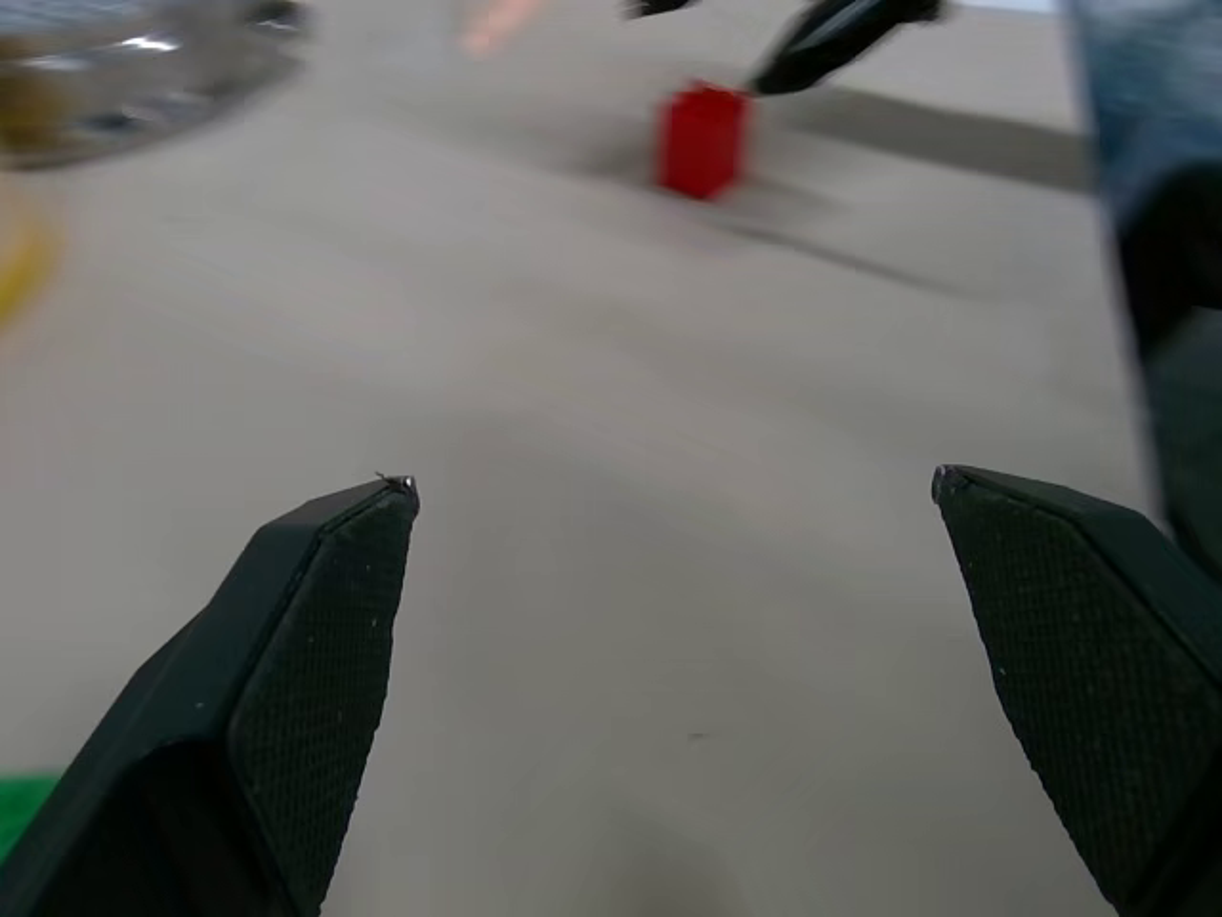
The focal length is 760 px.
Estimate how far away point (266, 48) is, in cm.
41.0
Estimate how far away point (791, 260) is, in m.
0.300
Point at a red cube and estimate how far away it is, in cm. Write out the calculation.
Position in the image: (701, 136)
Opposite edges: (658, 134), (743, 146)
Size in pixels = √((743 − 658)² + (146 − 134)²) = 86 px
True size ≈ 3.6 cm
Distance = focal length × true size / size in pixels = 760 × 3.6 / 86 = 31.8 cm
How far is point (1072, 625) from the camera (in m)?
0.074
